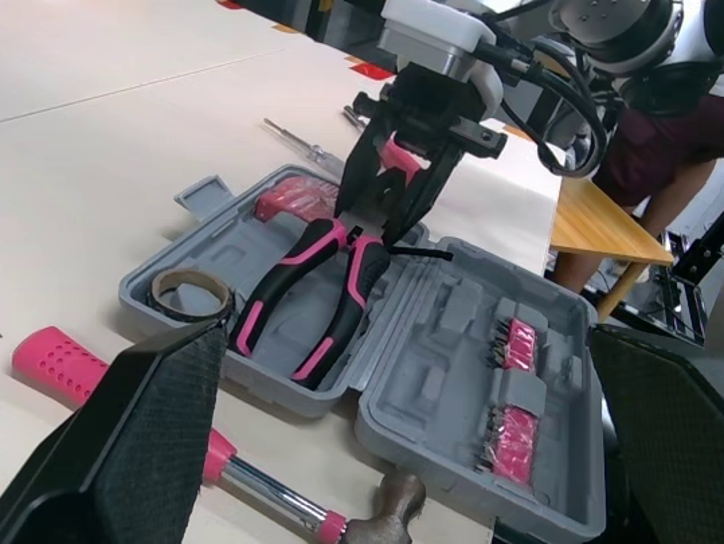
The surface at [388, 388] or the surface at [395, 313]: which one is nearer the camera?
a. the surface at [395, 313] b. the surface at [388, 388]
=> b
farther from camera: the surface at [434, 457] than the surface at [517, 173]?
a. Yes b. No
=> b
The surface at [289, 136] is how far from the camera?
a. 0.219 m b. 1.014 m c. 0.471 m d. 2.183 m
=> c
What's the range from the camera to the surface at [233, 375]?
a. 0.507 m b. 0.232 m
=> b
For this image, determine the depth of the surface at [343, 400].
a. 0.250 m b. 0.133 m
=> a
